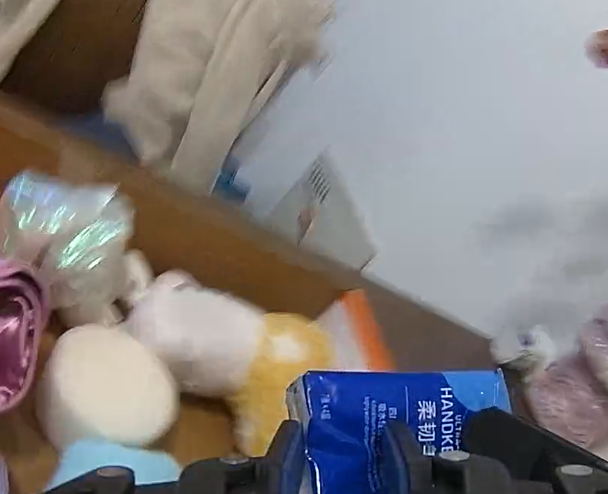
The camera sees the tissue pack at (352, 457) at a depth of 13.9 cm.
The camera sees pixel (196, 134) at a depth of 88.5 cm.
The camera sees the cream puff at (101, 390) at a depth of 21.3 cm.
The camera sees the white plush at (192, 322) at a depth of 26.4 cm.
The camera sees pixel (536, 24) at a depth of 101.3 cm.
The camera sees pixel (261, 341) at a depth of 28.1 cm.
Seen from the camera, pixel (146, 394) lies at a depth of 22.9 cm.
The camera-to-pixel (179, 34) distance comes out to 82.8 cm.
